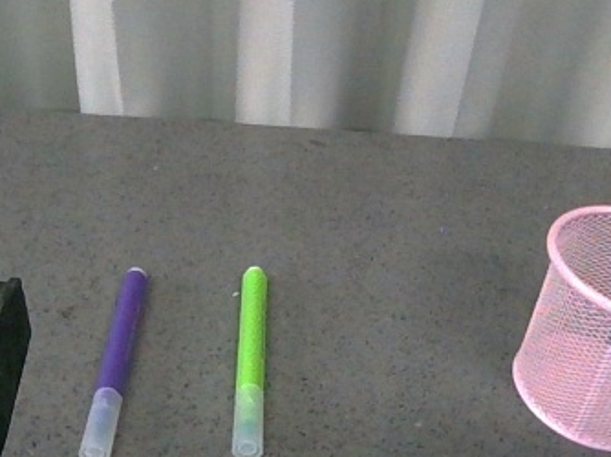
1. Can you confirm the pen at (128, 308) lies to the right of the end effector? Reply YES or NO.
NO
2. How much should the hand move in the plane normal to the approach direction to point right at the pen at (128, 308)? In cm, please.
left: 8.1 centimetres, then down: 23.2 centimetres
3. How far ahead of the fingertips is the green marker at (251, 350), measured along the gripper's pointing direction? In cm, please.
23.3 centimetres
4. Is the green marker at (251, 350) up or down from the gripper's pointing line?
down
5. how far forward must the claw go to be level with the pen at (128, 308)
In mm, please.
263 millimetres
